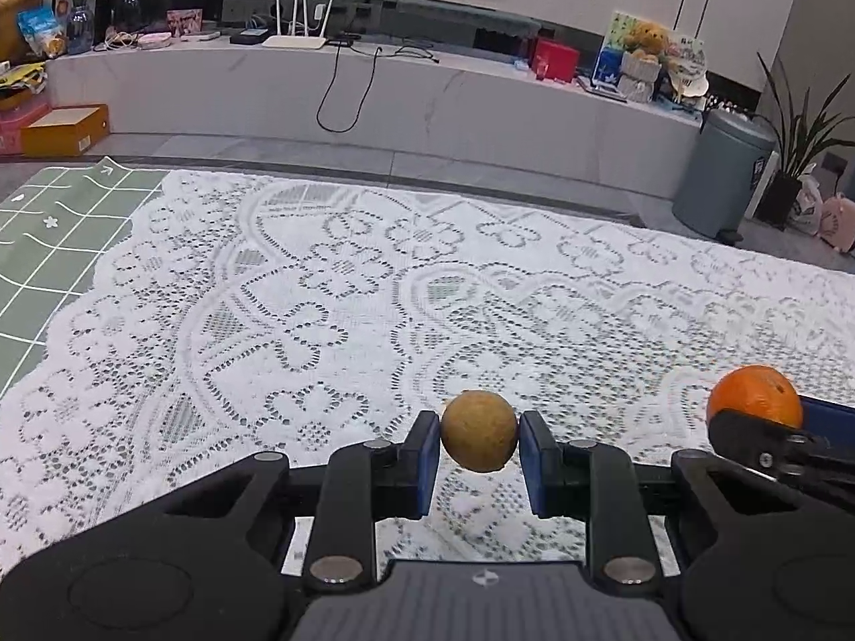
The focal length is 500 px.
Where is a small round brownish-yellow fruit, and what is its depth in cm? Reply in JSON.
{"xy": [480, 430], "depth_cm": 14.6}
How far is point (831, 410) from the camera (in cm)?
16.6
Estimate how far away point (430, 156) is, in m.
1.569
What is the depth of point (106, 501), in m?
0.161
